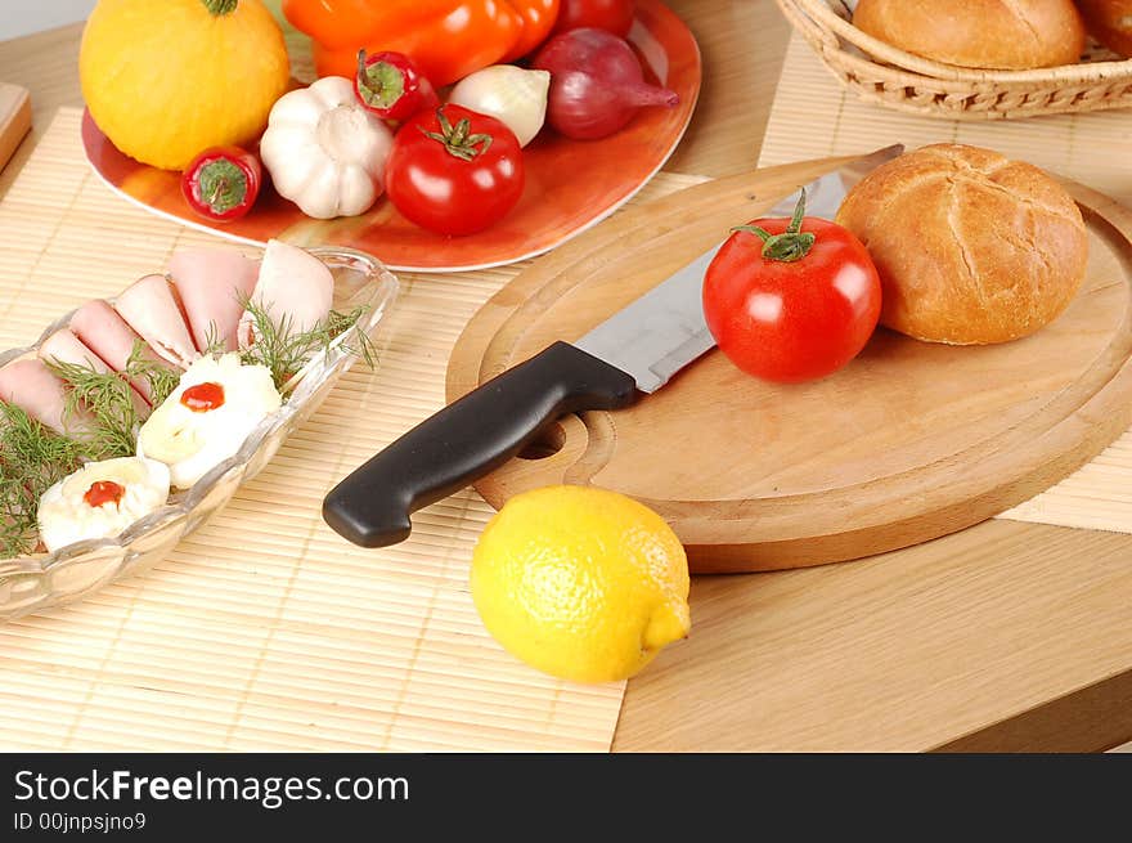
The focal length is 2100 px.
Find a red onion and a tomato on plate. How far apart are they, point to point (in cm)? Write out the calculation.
Red onion: at (594, 84), depth: about 98.7 cm
Tomato on plate: at (791, 297), depth: about 80.2 cm
Offset in the image plane: about 13.3 cm
Depth offset = 98.7 - 80.2 = 18.5 cm
Total distance = sqrt(offset in the image plane^2 + depth offset^2) = sqrt(13.3^2 + 18.5^2) = 22.8 cm
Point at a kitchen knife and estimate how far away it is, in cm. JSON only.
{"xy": [549, 391], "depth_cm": 81.9}
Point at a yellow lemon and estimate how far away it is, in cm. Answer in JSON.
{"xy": [582, 582], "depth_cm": 71.5}
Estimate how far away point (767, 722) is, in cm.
74.5
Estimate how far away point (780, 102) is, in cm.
103.1
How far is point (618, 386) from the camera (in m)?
0.831
